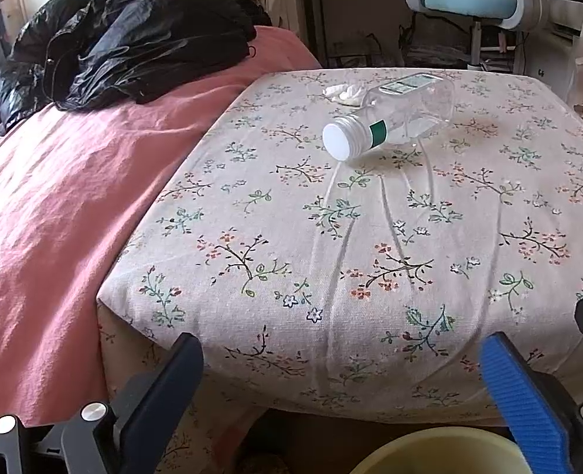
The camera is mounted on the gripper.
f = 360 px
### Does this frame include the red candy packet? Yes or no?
No

